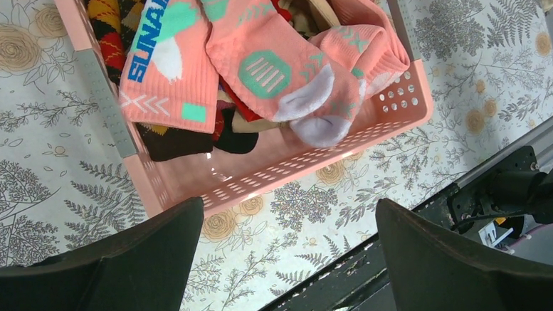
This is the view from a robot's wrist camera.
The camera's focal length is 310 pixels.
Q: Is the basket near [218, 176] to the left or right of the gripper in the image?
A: left
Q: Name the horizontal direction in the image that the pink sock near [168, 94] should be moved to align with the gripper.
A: right
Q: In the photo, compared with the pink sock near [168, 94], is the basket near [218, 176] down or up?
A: down
